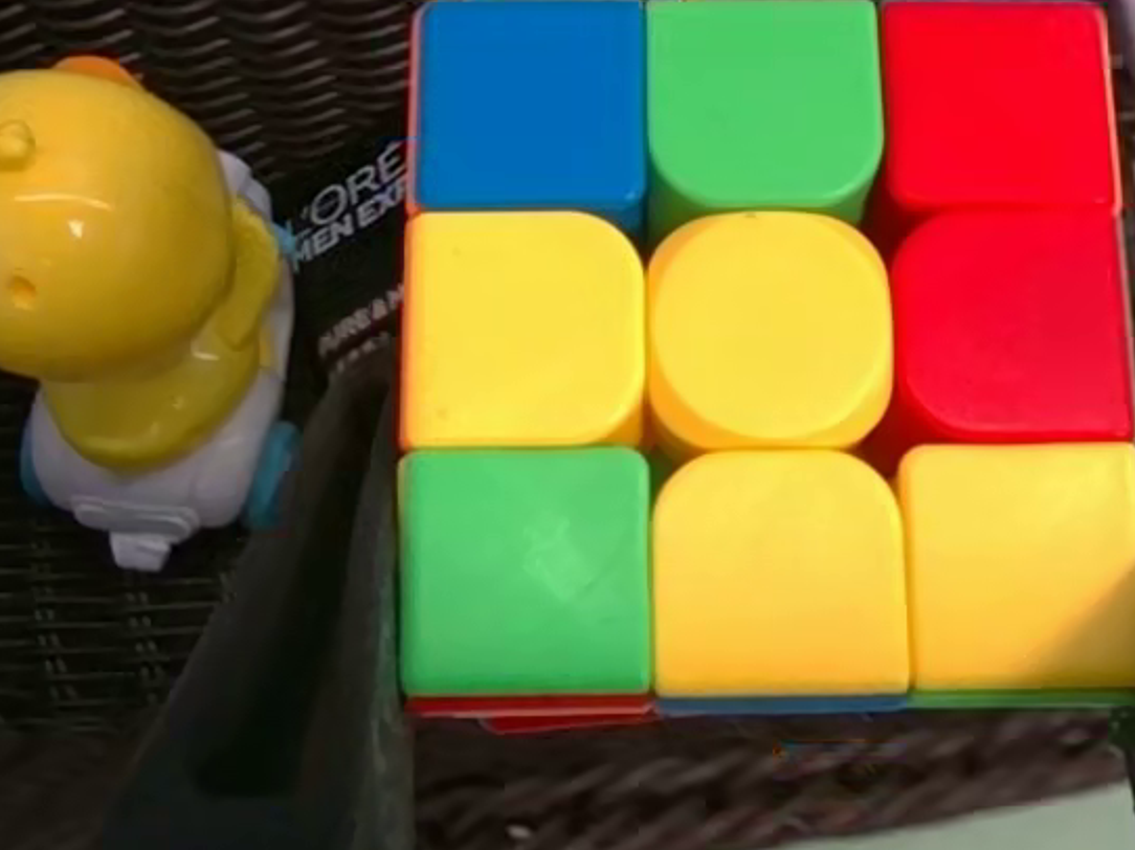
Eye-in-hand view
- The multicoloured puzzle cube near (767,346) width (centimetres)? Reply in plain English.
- 5.9 cm wide.
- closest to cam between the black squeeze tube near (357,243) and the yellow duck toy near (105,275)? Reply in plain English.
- The nearer one is the yellow duck toy.
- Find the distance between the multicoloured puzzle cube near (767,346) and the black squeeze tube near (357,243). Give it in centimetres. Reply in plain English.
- That's roughly 20.2 cm.
